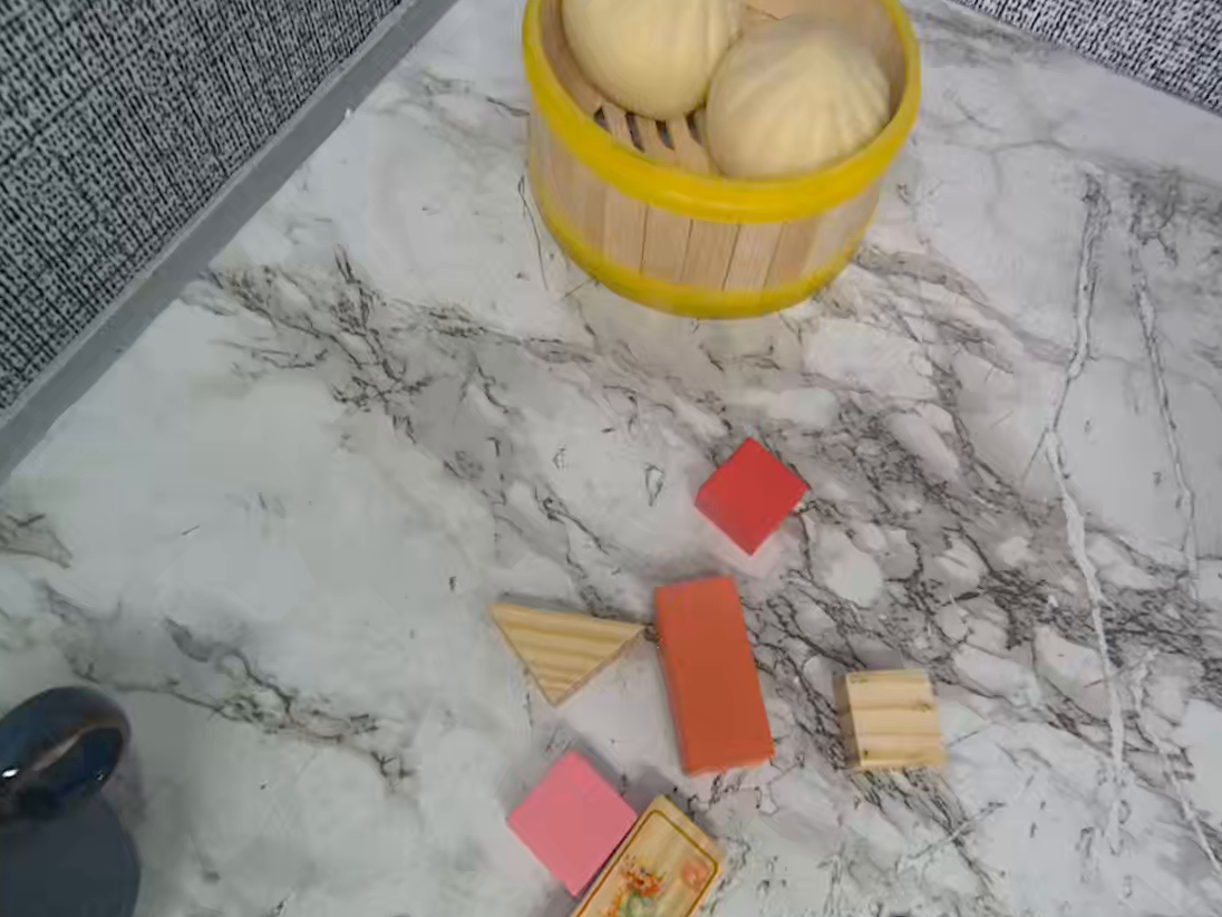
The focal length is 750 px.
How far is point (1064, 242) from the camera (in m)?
0.36
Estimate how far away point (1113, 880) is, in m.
0.25
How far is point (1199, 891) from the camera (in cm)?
25.5
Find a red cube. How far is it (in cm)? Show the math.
Location: (752, 493)
Edges: (719, 530), (781, 462)
Span in pixels = sqrt((781 - 719)^2 + (530 - 462)^2) = 92 px
Physical span: about 3.4 cm
Depth = focal length * physical span / span in pixels = 750 * 3.4 / 92 = 27.7 cm
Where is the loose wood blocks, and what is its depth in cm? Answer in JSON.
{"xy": [713, 674], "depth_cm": 25.4}
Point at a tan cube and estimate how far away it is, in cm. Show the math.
Location: (891, 718)
Edges: (840, 724), (939, 716)
Span in pixels = sqrt((939 - 840)^2 + (724 - 716)^2) = 99 px
Physical span: about 3.4 cm
Depth = focal length * physical span / span in pixels = 750 * 3.4 / 99 = 25.8 cm
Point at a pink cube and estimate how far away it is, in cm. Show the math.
Location: (573, 822)
Edges: (536, 786), (610, 855)
Span in pixels = sqrt((610 - 536)^2 + (855 - 786)^2) = 101 px
Physical span: about 3.0 cm
Depth = focal length * physical span / span in pixels = 750 * 3.0 / 101 = 22.3 cm
